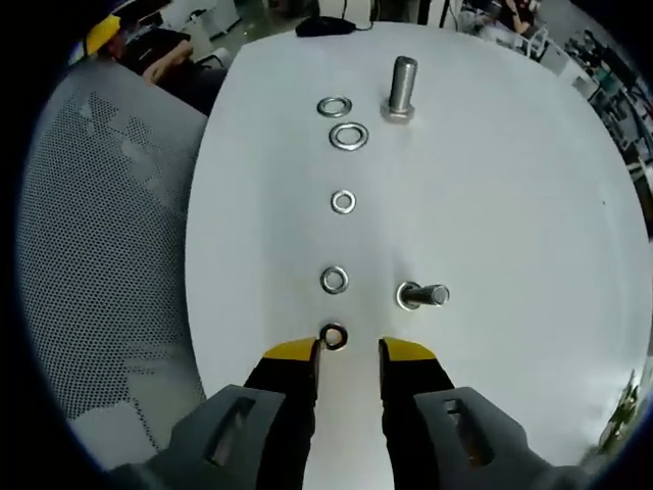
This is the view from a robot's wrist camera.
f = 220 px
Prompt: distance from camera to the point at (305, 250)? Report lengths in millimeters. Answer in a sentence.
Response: The point at (305, 250) sits 156 millimeters from the camera.

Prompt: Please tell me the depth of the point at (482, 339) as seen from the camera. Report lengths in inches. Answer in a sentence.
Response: In camera coordinates, the point at (482, 339) has a depth of 5.1 inches.

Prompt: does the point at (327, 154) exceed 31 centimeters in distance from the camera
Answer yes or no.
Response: No.

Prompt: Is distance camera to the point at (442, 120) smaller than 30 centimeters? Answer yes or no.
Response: Yes.

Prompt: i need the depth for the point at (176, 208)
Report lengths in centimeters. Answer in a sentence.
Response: Along the camera's viewing axis, the point at (176, 208) is 18.5 centimeters out.

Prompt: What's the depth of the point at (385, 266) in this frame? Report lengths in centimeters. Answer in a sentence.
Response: The point at (385, 266) appears at a camera distance of 14.9 centimeters.

